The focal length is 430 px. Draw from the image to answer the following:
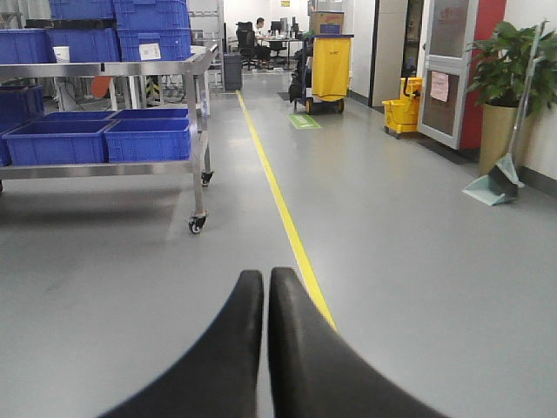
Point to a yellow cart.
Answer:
(331, 69)

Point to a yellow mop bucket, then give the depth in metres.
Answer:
(400,114), 4.052 metres

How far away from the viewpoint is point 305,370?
7.1 centimetres

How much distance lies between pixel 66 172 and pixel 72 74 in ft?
1.58

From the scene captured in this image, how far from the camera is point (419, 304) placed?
1700mm

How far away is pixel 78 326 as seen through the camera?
62.57 inches

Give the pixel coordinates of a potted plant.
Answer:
[509,78]

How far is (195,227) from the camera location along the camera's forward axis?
2263mm

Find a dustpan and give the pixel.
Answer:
(496, 185)

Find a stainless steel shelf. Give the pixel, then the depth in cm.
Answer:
[140,69], 195.9 cm

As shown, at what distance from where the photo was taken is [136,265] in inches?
78.36

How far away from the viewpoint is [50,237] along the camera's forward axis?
7.393 feet

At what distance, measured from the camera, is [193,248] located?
6.966 ft

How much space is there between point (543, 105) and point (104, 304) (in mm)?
2663

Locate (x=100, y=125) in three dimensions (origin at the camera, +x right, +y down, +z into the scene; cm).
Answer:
(-94.6, -35.8, 239.8)

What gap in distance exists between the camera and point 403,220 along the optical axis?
241.9cm

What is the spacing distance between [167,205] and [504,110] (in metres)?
2.18

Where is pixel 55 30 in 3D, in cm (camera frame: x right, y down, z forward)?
(-102.2, -75.5, 205.3)

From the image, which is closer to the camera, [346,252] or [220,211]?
[346,252]

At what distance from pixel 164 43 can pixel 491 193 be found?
2146mm

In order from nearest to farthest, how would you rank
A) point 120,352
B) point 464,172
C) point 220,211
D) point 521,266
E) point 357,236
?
point 120,352
point 521,266
point 357,236
point 220,211
point 464,172

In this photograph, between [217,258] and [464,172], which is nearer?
[217,258]
